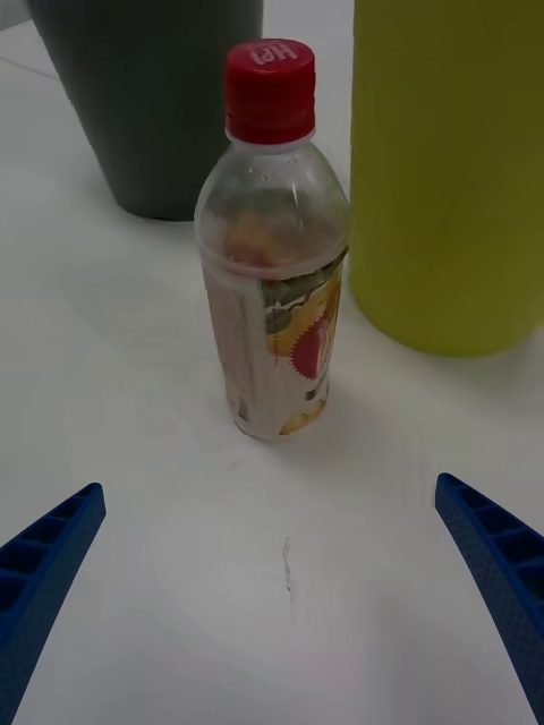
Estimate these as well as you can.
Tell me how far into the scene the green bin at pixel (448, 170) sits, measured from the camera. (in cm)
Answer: The depth is 21.7 cm.
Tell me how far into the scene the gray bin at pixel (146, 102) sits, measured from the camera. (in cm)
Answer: The depth is 33.8 cm.
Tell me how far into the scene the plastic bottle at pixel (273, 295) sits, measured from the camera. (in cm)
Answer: The depth is 18.1 cm.
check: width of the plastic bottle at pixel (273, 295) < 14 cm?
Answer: Yes
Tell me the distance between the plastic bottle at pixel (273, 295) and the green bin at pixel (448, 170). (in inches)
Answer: About 4.5 in.
